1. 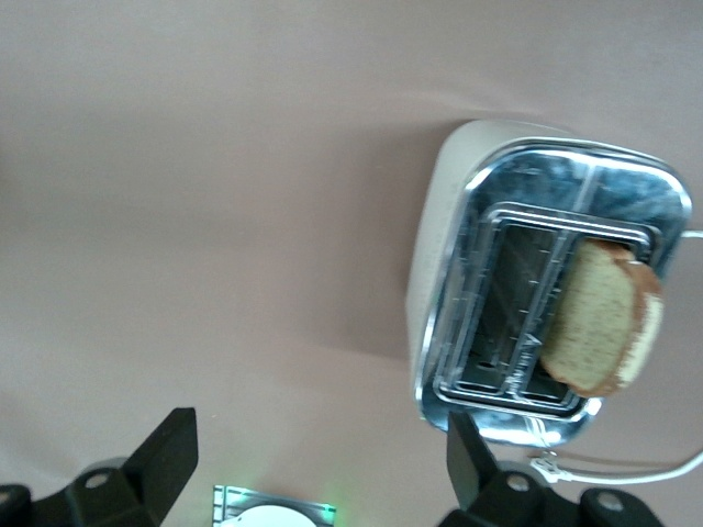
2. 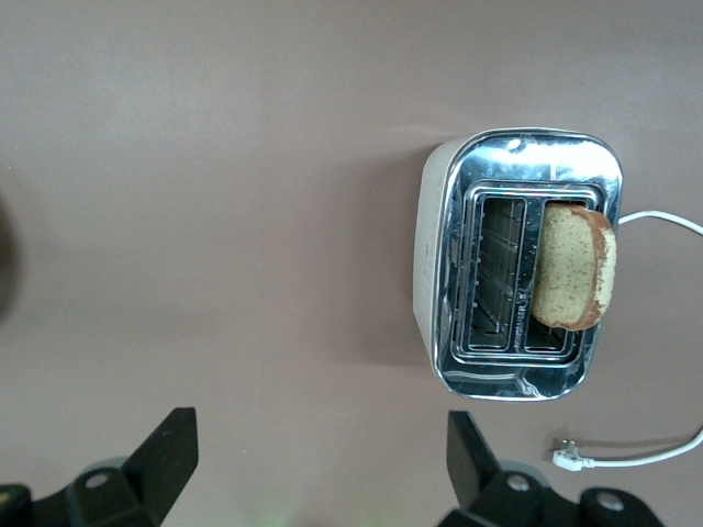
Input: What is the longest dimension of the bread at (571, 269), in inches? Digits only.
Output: 4.0
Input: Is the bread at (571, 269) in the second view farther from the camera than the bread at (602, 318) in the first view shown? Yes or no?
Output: yes
